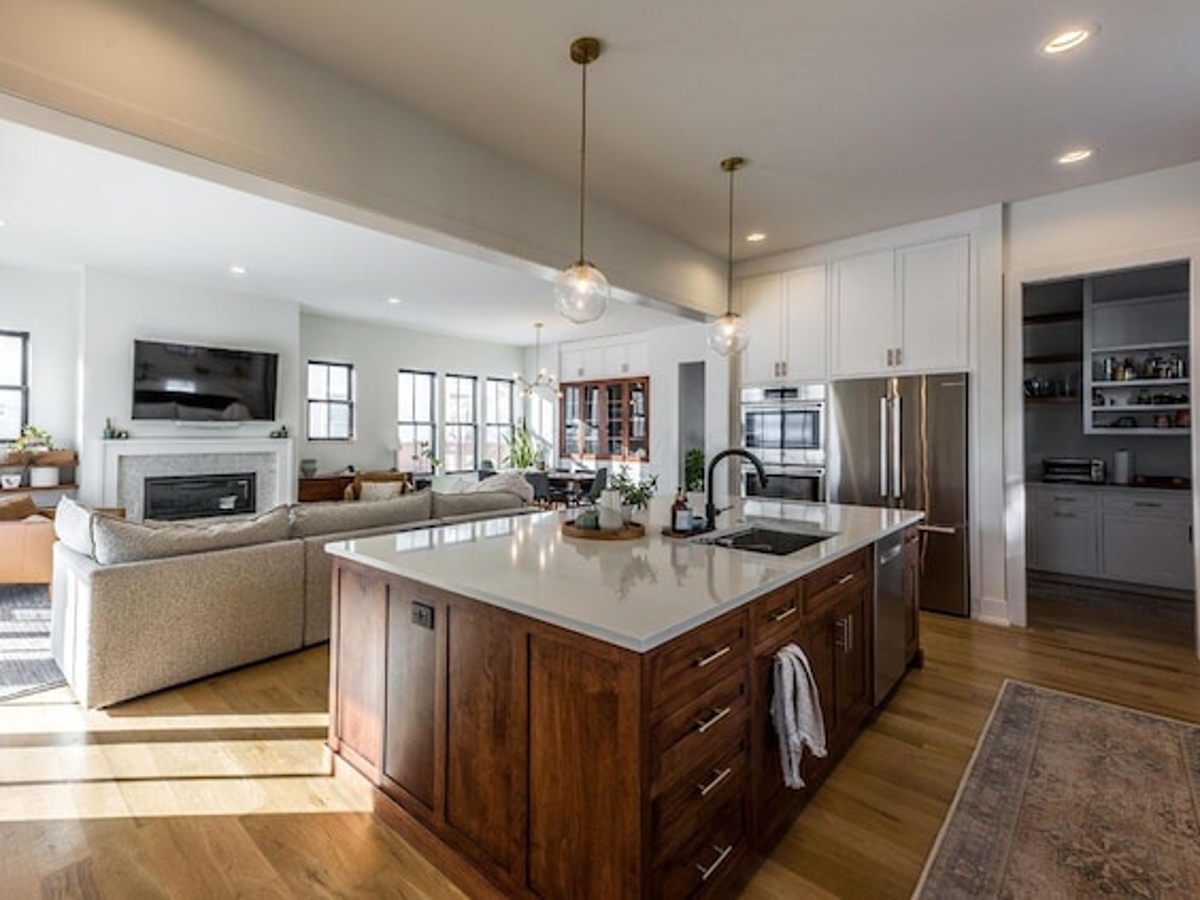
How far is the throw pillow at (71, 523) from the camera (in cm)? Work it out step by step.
Opposite edges: (61, 497), (93, 557)
True size ≈ 35.5 cm
Size in pixels = √((93 − 61)² + (557 − 497)²) = 68 px
Focal length ≈ 580 px
Distance from the camera = focal length × true size ÷ size in pixels = 580 × 35.5 ÷ 68 = 302.8 cm
